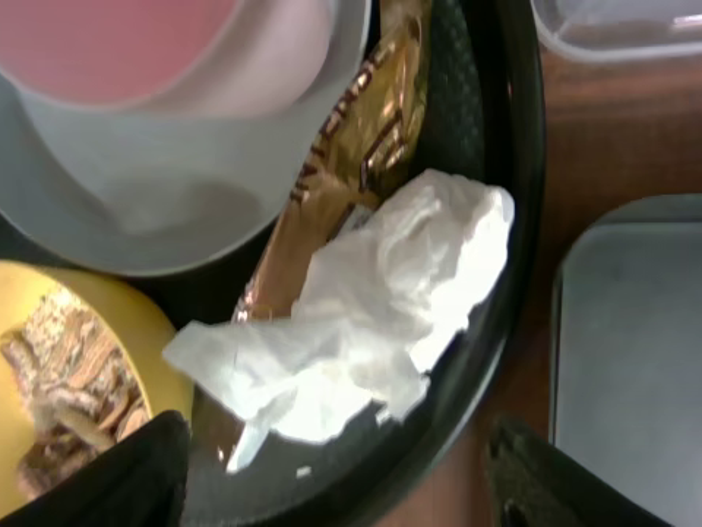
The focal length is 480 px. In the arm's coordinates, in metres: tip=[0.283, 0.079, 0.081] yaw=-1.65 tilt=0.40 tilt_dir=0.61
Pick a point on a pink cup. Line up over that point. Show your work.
Pink cup: pixel (108, 56)
Spot straight below the gripper: (368, 375)
Gap right in the image ≈ -0.049 m
Gap up in the image ≈ 0.077 m
Image right, in the arm's axes = (cos(yaw), sin(yaw)) = (cos(-1.65), sin(-1.65)) = (-0.079, -0.997)
Image up, in the arm's axes = (-sin(yaw), cos(yaw)) = (0.997, -0.079)
Move = gap right × image right + gap up × image up = -0.049 × (-0.079, -0.997) + 0.077 × (0.997, -0.079) = (0.081, 0.043) m
Target = tip + move = (0.283, 0.079) + (0.081, 0.043) = (0.364, 0.122) m
Length of the move = √(0.081² + 0.043²) = 0.092 m
Already lined up (within 0.02 m)? 0.092 ≥ 0.02, so no
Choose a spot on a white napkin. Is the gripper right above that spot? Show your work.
White napkin: pixel (297, 371)
Spot straight below the gripper: (368, 375)
Gap right in the image ≈ -0.017 m
Gap up in the image ≈ 0.002 m
Image right, in the arm's axes = (cos(yaw), sin(yaw)) = (cos(-1.65), sin(-1.65)) = (-0.079, -0.997)
Image up, in the arm's axes = (-sin(yaw), cos(yaw)) = (0.997, -0.079)
Move = gap right × image right + gap up × image up = -0.017 × (-0.079, -0.997) + 0.002 × (0.997, -0.079) = (0.003, 0.017) m
Target = tip + move = (0.283, 0.079) + (0.003, 0.017) = (0.286, 0.096) m
Length of the move = √(0.003² + 0.017²) = 0.017 m
Lined up (within 0.02 m)? 0.017 < 0.02, so yes
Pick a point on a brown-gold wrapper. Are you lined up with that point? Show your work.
Brown-gold wrapper: pixel (356, 166)
Spot straight below the gripper: (368, 375)
Gap right in the image ≈ -0.011 m
Gap up in the image ≈ 0.058 m
Image right, in the arm's axes = (cos(yaw), sin(yaw)) = (cos(-1.65), sin(-1.65)) = (-0.079, -0.997)
Image up, in the arm's axes = (-sin(yaw), cos(yaw)) = (0.997, -0.079)
Move = gap right × image right + gap up × image up = -0.011 × (-0.079, -0.997) + 0.058 × (0.997, -0.079) = (0.059, 0.006) m
Target = tip + move = (0.283, 0.079) + (0.059, 0.006) = (0.342, 0.085) m
Length of the move = √(0.059² + 0.006²) = 0.059 m
Lined up (within 0.02 m)? 0.059 ≥ 0.02, so no
